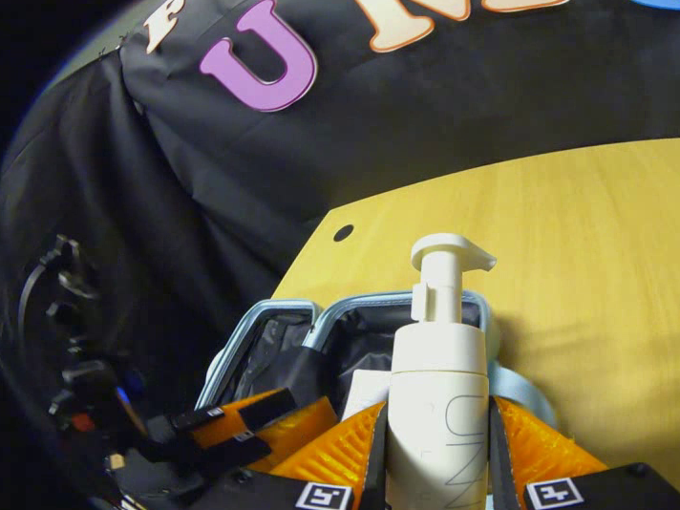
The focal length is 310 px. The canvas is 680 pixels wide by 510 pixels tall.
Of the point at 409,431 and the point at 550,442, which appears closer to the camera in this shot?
the point at 550,442

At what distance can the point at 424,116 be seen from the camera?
0.555 metres

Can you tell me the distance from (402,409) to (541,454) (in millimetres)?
59

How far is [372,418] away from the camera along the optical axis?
0.116m

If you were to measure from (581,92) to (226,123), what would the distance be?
2.789 ft

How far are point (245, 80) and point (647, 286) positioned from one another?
90.1cm

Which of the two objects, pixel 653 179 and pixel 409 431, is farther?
pixel 653 179

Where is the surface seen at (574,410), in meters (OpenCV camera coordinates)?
(0.200, 0.161, 0.182)

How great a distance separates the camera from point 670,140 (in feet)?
0.953

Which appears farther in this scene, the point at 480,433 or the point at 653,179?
the point at 653,179

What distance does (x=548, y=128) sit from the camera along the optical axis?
451mm

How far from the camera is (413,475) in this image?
8.8cm

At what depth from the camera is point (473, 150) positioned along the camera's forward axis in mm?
571

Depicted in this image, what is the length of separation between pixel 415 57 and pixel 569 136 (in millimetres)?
350

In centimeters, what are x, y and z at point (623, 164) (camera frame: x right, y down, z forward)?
(46.7, -20.3, 34.2)

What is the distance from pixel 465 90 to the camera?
47.3cm

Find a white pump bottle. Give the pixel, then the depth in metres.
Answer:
(438, 424), 0.096 metres

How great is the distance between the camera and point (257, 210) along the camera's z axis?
1008mm
